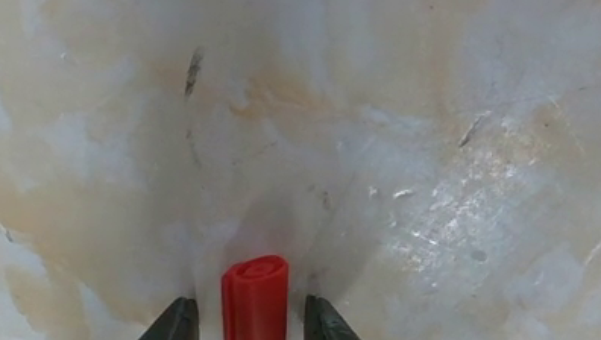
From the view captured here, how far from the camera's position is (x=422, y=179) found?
138 millimetres

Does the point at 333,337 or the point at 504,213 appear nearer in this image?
the point at 333,337

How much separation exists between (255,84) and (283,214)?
29 millimetres

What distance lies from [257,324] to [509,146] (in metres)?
0.06

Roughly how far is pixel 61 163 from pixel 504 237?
0.10 meters

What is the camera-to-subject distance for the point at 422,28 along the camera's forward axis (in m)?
0.13

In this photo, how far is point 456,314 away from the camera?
0.493 ft

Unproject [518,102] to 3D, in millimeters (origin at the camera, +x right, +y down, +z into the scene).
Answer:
(42, -13, 133)

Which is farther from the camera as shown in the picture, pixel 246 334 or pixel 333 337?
pixel 246 334

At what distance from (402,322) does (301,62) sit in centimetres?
6.4

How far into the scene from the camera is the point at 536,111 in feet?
0.44

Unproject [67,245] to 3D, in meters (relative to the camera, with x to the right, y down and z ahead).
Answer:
(-0.052, 0.017, 0.142)

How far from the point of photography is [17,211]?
13.8 cm

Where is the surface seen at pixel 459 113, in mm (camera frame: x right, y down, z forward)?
(31, -11, 134)

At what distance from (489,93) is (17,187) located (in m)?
0.10

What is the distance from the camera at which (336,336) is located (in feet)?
0.38

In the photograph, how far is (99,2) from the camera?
12.4 cm

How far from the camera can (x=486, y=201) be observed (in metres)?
0.14

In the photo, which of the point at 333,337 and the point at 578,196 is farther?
the point at 578,196

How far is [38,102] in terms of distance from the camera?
13.0cm

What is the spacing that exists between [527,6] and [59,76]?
9.0 cm
